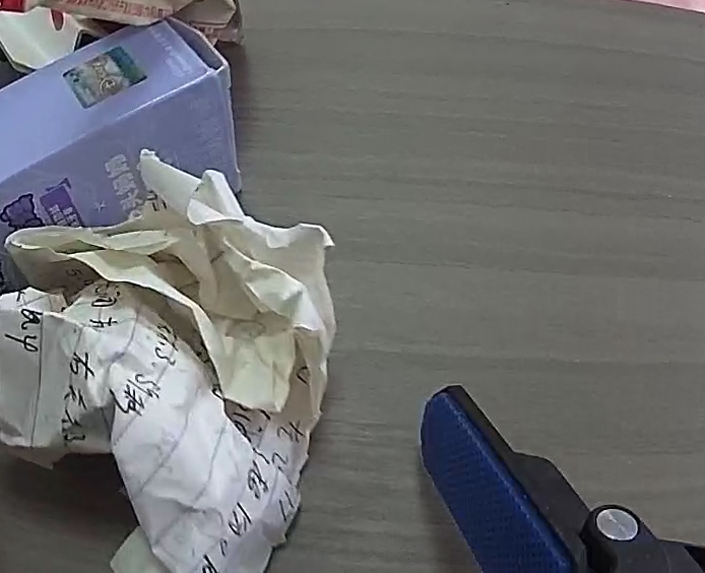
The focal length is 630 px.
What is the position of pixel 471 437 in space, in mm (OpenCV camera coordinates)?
(21, 25, 103)

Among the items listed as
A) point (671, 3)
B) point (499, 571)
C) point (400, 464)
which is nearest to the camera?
point (499, 571)

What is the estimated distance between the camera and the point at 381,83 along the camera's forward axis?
18.7 centimetres

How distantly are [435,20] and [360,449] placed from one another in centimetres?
14.7

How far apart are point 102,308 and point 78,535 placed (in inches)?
2.12

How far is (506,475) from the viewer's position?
0.302ft

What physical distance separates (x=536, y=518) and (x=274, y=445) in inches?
2.08

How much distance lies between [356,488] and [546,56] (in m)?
0.15

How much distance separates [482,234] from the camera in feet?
0.52

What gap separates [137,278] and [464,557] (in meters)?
0.09

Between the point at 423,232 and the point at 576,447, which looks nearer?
the point at 576,447

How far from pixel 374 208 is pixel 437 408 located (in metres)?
0.06

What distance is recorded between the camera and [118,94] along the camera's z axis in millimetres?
124

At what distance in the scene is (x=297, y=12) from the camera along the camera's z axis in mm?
206

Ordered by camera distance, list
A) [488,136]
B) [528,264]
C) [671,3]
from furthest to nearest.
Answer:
[671,3] → [488,136] → [528,264]

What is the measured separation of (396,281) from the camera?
152 millimetres

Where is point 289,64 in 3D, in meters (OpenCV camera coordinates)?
(-0.019, -0.071, 0.191)

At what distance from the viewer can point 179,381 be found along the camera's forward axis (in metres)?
0.10

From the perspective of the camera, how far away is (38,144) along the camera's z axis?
0.12 m

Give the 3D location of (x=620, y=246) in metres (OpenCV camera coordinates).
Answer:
(0.073, -0.009, 0.158)

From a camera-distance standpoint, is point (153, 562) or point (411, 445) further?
point (411, 445)

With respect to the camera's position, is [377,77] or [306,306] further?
[377,77]

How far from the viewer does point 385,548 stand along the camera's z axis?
0.12m
